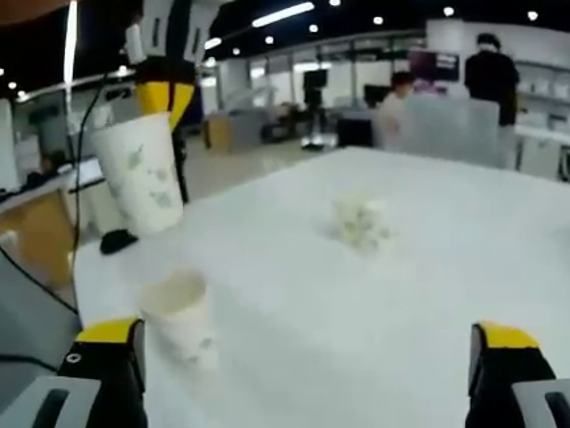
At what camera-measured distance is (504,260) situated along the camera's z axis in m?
0.367

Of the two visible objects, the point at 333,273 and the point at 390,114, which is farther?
the point at 390,114

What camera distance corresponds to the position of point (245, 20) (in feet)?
14.384

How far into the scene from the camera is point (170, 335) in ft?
0.761

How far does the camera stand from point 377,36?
4733 millimetres

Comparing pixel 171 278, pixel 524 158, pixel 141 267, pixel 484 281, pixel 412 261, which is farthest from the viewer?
pixel 524 158

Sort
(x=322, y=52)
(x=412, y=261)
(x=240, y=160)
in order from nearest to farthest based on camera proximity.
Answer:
(x=412, y=261) < (x=240, y=160) < (x=322, y=52)

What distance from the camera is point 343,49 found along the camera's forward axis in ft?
16.981

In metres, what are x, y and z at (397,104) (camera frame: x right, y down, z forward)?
(0.934, -0.924, 2.104)

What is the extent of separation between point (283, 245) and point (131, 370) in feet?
1.430

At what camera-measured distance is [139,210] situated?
196 millimetres

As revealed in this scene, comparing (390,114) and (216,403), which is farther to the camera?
(390,114)

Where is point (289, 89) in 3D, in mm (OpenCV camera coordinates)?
(77, -2773, 5846)

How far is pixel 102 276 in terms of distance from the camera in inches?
17.35

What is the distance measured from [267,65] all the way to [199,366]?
653.1 cm

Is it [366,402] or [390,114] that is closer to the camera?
[366,402]

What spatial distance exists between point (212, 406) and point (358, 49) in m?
6.251

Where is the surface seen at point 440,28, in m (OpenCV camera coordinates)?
(2.754, -3.334, 3.663)

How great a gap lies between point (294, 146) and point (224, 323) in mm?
5309

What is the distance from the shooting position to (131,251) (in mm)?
528

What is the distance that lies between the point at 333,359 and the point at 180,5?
372 millimetres

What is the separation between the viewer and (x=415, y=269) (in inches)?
15.58

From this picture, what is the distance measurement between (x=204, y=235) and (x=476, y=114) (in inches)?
41.81
